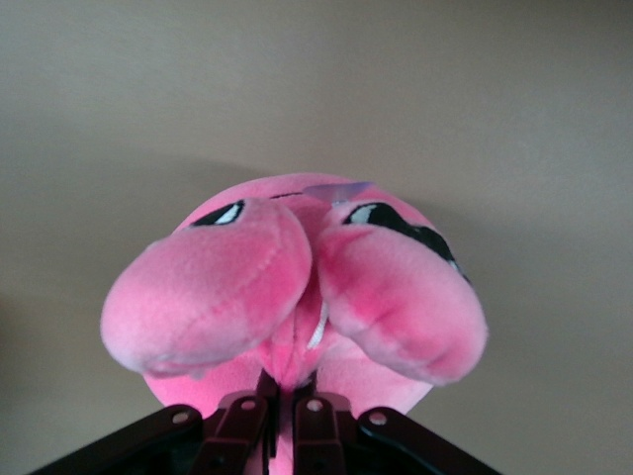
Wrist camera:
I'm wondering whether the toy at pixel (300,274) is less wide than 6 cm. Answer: nope
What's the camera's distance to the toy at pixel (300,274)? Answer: about 12.2 cm
